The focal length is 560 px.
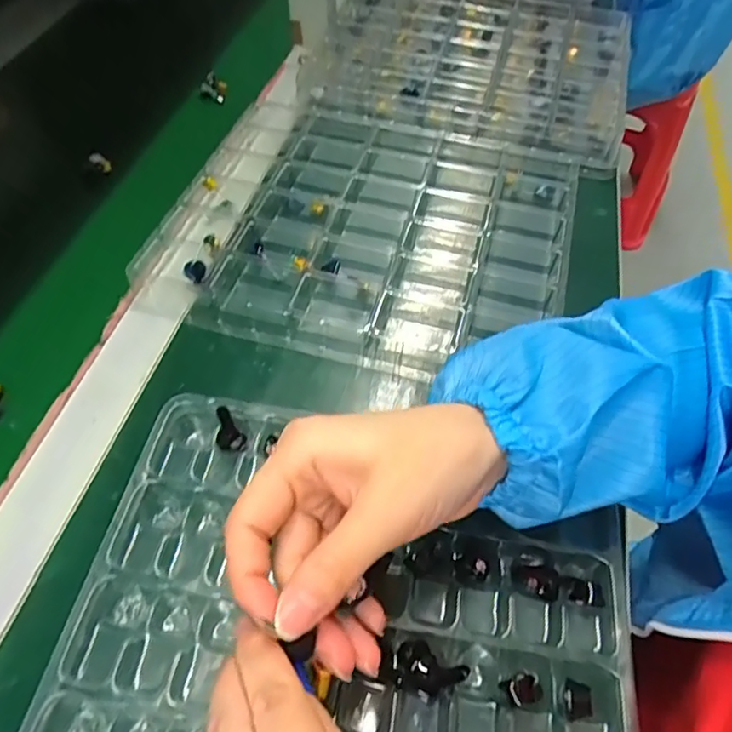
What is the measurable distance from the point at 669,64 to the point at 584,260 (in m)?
0.997

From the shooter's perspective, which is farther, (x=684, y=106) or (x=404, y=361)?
(x=684, y=106)

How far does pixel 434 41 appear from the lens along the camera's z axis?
1.873 feet

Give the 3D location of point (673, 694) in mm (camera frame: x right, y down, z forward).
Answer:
(151, 161, 275)

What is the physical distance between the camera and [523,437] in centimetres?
22.7

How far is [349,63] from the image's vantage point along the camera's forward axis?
21.77 inches

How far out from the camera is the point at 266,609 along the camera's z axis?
192 millimetres

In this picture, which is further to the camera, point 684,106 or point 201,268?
point 684,106

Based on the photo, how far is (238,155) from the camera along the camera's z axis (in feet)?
1.557

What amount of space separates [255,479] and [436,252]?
0.893ft

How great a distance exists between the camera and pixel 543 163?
0.495 m

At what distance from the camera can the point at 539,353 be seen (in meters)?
0.258

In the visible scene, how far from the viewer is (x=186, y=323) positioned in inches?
15.28

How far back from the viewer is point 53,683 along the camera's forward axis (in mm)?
238

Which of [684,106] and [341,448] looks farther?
[684,106]

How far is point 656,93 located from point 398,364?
1.211 m

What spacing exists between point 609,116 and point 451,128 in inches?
5.64

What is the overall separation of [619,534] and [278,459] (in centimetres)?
18.3

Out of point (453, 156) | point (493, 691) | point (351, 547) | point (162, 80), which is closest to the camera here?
point (351, 547)

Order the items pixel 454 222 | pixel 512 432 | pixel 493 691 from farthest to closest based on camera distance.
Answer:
1. pixel 454 222
2. pixel 493 691
3. pixel 512 432

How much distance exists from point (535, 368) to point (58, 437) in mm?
271

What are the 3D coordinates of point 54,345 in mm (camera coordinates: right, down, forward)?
(-346, -22, 623)

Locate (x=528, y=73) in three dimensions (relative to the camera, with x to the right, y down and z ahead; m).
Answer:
(0.162, -0.290, 0.556)
